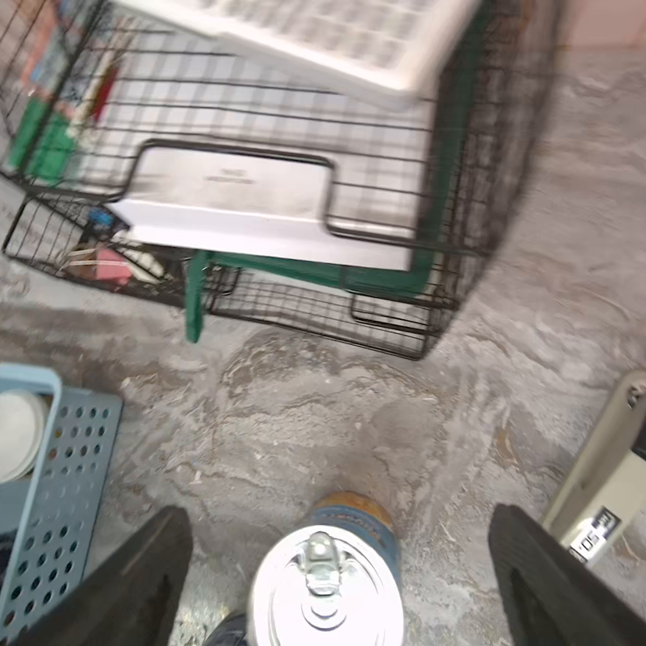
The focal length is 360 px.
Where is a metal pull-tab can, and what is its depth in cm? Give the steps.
Location: (326, 584)
Endpoints: (258, 569), (399, 569)
Size in pixels = 399 - 258 = 141 px
True size ≈ 8.0 cm
Depth = focal length * true size / size in pixels = 360 * 8.0 / 141 = 20.4 cm
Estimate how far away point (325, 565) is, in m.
0.202
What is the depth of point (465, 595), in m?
0.278
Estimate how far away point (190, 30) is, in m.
0.165
